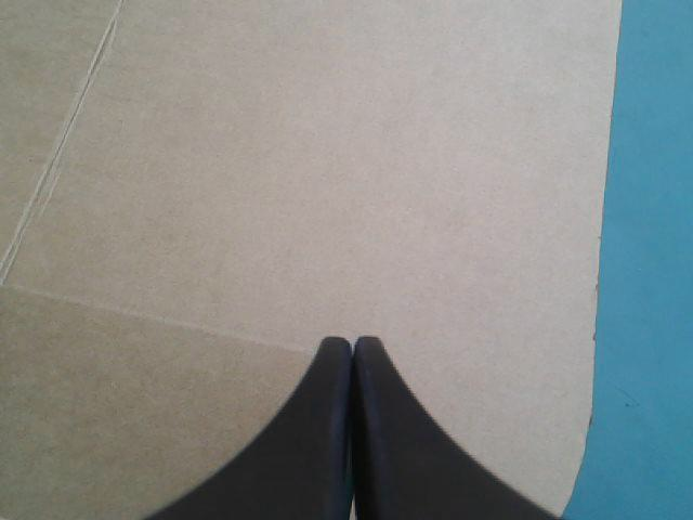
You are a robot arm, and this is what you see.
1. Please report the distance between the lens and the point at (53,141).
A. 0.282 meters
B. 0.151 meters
A. 0.282 meters
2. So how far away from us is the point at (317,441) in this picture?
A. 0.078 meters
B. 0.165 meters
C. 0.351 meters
A. 0.078 meters
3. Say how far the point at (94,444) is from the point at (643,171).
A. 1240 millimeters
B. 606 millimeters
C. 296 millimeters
C. 296 millimeters
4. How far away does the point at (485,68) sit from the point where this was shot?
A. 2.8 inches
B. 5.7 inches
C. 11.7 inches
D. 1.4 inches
C. 11.7 inches
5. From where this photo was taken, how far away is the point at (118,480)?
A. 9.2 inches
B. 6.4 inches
A. 9.2 inches
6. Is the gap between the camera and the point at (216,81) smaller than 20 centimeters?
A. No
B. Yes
A. No
